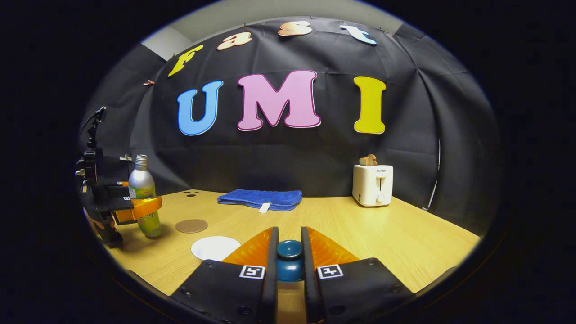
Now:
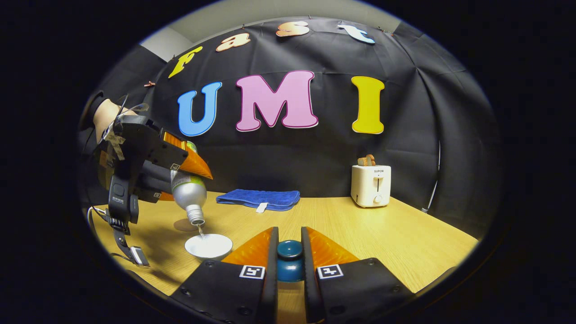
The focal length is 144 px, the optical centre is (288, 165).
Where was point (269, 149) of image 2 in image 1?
[271, 149]
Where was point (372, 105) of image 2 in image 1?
[374, 105]
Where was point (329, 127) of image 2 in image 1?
[331, 126]
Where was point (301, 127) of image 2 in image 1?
[303, 127]
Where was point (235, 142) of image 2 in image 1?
[236, 142]
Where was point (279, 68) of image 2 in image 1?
[281, 67]
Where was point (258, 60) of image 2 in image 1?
[260, 60]
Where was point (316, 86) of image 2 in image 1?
[318, 86]
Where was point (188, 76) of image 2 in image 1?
[188, 75]
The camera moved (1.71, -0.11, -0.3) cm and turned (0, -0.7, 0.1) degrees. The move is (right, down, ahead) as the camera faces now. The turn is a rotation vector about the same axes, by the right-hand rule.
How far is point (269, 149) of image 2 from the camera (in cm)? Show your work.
Match in image 1: (271, 149)
Lens distortion: small
With the camera's turn undone = (271, 149) rotated by (0, 0.7, -0.1) degrees = (273, 149)
Parallax in x = 273 - 269 = 4 px, too small to triangulate
Estimated depth ≈ 64.8 cm
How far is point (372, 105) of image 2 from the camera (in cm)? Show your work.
Match in image 1: (374, 105)
Lens distortion: too large to triangulate
Estimated depth ≈ 51.3 cm
